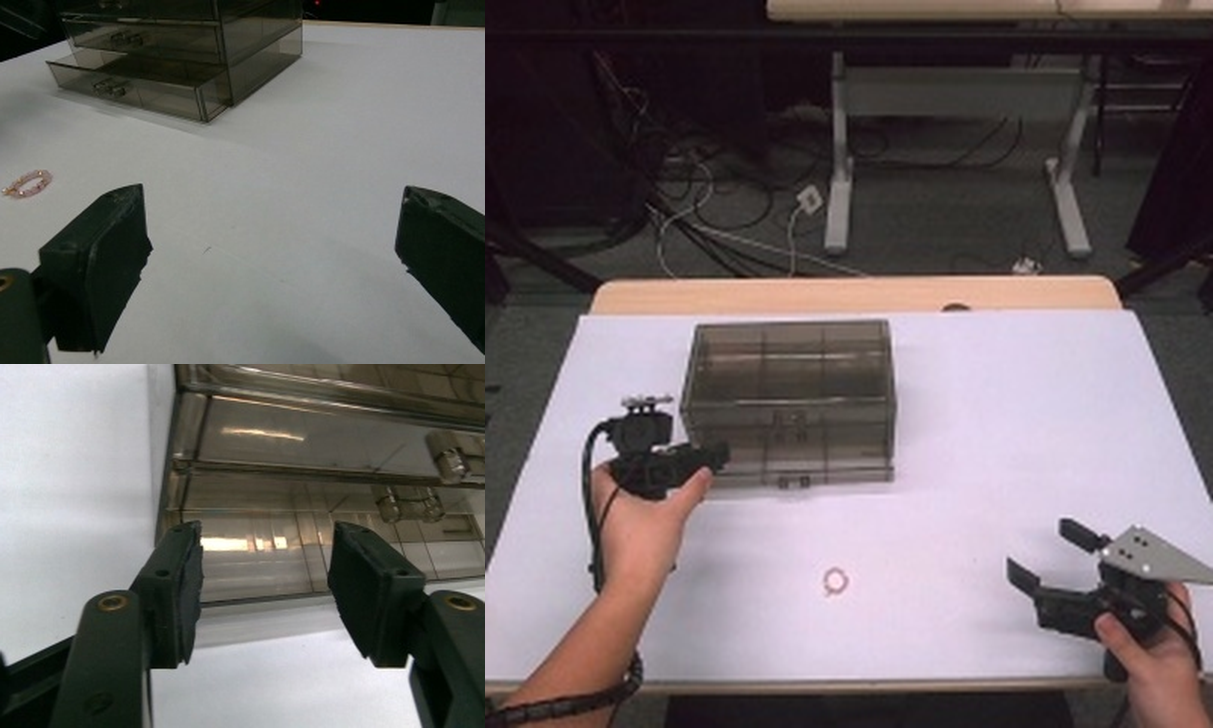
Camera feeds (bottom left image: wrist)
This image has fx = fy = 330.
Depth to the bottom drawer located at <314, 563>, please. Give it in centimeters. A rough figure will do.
19
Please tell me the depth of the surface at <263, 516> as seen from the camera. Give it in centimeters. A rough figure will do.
19
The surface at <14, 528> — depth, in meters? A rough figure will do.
0.15
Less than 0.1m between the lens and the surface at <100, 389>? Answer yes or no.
no
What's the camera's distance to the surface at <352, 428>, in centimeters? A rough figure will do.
10
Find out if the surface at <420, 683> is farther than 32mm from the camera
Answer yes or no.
yes
